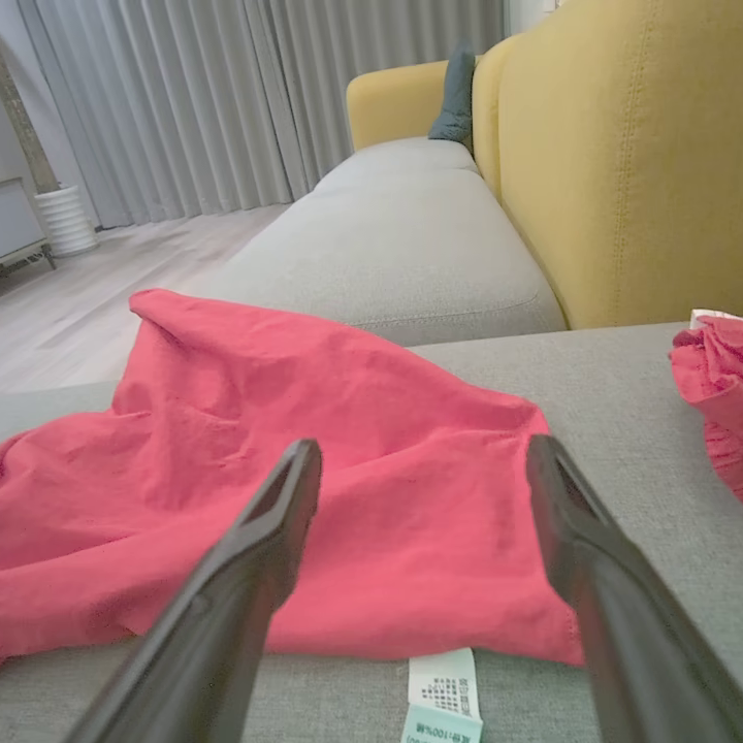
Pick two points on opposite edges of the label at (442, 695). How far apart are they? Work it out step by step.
Real span ≈ 2.6 cm
Edge pixels: (408, 695), (478, 695)
Span in pixels = 478 - 408 = 70 px
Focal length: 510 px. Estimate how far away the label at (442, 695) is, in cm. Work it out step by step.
Depth = focal length · real span / span in pixels = 510 · 2.6 / 70 = 18.9 cm
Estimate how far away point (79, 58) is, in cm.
313.7
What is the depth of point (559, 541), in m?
0.084
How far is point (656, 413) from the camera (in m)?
0.308
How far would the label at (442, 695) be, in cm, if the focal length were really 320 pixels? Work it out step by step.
Depth = focal length · real span / span in pixels = 320 · 2.6 / 70 = 11.9 cm
